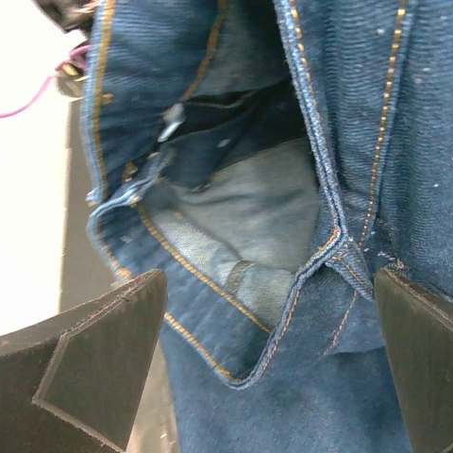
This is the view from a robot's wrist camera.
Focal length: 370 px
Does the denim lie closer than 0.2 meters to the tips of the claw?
yes
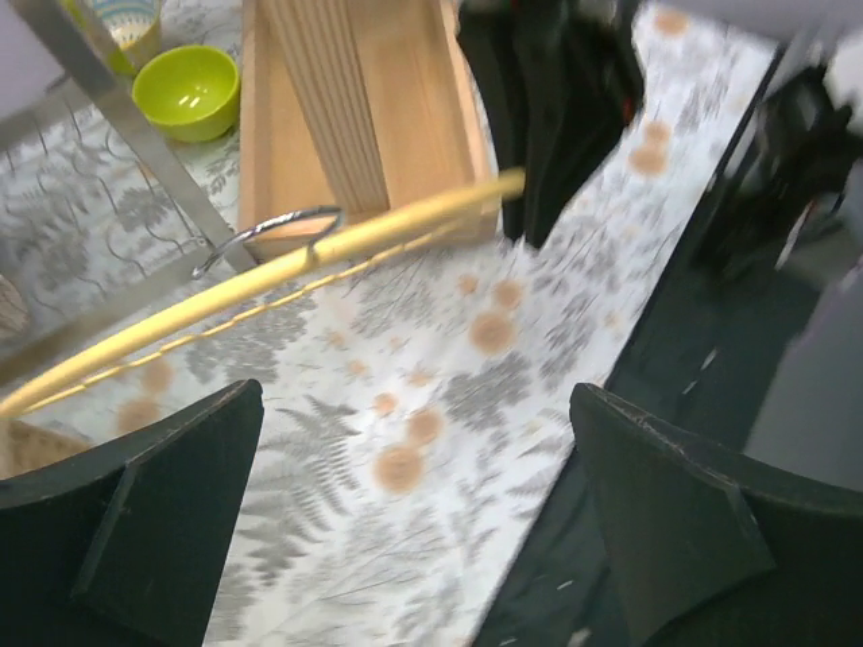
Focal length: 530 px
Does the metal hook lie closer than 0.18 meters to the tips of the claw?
no
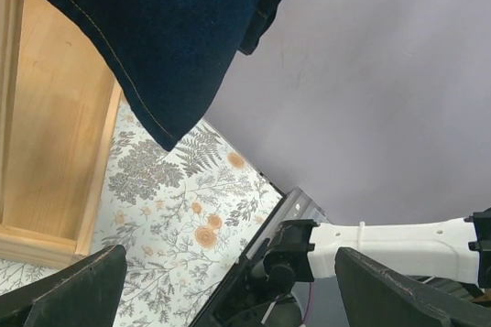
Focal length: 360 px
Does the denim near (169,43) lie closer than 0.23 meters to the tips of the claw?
yes
